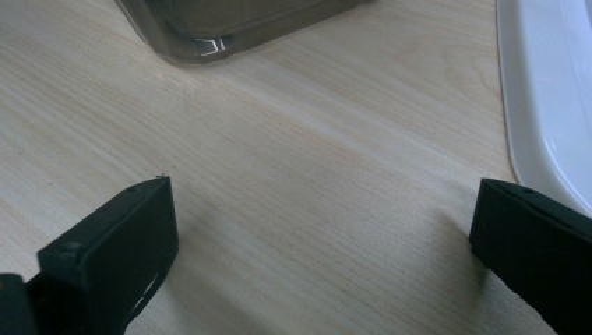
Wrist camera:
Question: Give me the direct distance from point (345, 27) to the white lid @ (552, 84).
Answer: 8.5 cm

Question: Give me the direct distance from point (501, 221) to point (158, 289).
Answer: 9.5 cm

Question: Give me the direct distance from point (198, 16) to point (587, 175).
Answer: 15.3 cm

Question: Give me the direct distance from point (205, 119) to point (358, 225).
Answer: 6.9 cm

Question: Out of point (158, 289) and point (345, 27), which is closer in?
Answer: Point (158, 289)

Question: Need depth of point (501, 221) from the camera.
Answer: 7.3 cm

